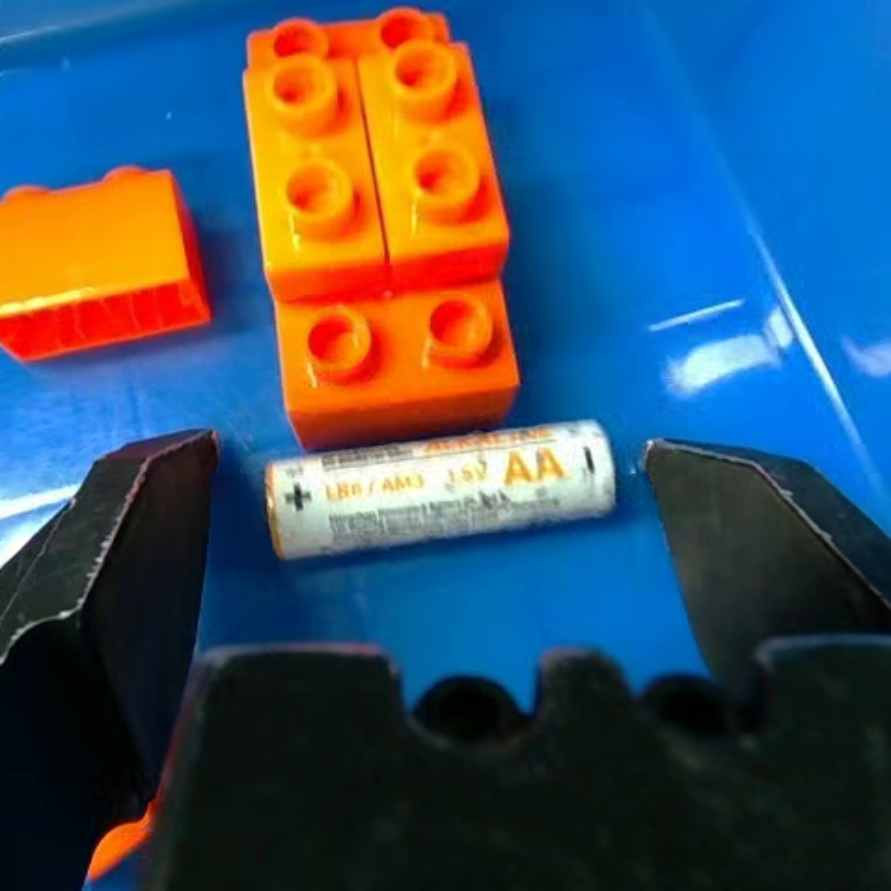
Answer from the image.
Length of the battery, in cm? Return JSON. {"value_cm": 4.7}
I'd like to know the width of the battery. (in cm) Return JSON. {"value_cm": 1.3}
Tell me the distance between the orange studded plastic block located at [81, 267] and the battery located at [392, 494]. (in cm) Return JSON. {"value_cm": 5.3}
